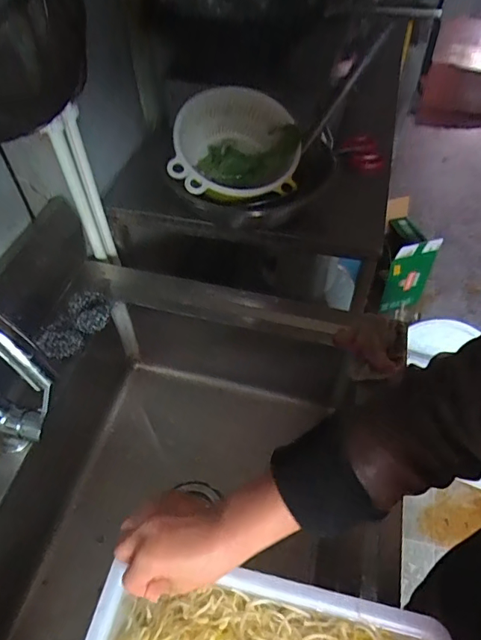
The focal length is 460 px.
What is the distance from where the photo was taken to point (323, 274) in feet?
3.452

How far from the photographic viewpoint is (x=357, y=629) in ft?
1.382

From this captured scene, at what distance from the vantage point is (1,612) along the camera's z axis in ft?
2.001

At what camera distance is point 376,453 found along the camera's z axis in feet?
1.181

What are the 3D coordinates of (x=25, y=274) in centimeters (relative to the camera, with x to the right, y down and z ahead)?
(-30.4, -6.5, 64.9)

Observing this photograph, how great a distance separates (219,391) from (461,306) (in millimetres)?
1319

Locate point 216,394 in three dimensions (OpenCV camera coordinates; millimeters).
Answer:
(-44, 141, 862)

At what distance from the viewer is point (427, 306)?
1.814m

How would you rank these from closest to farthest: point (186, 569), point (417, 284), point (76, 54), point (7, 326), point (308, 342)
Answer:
point (7, 326) < point (186, 569) < point (76, 54) < point (308, 342) < point (417, 284)

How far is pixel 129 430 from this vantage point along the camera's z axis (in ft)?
2.785

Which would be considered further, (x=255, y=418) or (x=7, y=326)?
(x=255, y=418)

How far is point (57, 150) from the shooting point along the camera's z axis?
2.170 ft

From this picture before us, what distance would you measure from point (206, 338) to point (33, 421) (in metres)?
0.314

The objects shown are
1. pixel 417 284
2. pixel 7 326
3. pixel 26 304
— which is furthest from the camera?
pixel 417 284

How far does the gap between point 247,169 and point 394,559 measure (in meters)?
0.663

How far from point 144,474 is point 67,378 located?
9.51 inches

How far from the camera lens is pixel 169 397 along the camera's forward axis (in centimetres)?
85.9

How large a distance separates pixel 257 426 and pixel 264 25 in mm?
744

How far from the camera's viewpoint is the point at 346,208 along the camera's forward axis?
0.732 meters

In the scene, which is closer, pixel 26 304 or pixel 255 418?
pixel 26 304

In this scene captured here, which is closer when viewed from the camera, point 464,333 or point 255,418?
point 255,418

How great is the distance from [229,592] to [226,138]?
64.9 cm

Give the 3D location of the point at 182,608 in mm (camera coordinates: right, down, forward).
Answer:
(-55, 273, 434)
